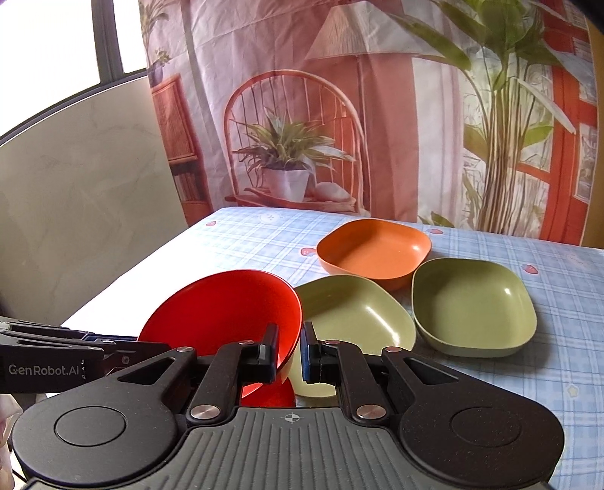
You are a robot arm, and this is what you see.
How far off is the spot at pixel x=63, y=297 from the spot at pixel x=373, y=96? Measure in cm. roughly 120.6 centimetres
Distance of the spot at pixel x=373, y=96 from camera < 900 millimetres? Yep.
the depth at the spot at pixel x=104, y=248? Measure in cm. Around 94.4 centimetres.
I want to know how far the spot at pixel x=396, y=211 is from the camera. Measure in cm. 60.0 centimetres from the camera.
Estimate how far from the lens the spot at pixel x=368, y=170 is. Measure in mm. Around 580 millimetres.
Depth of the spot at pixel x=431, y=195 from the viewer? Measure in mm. About 530 millimetres.
